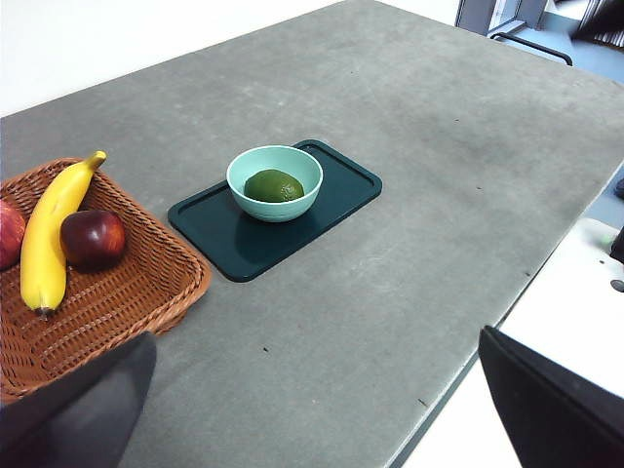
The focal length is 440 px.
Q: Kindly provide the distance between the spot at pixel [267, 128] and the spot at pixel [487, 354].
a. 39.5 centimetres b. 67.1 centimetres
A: b
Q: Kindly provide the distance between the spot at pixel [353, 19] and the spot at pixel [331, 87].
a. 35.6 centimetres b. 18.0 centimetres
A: a
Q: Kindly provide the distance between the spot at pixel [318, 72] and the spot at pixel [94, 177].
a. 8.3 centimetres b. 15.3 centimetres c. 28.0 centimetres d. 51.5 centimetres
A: d
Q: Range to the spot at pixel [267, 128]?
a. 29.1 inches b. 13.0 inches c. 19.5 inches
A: a
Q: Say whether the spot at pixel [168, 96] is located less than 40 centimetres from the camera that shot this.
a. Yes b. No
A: b
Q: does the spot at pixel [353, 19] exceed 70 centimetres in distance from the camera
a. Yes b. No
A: a
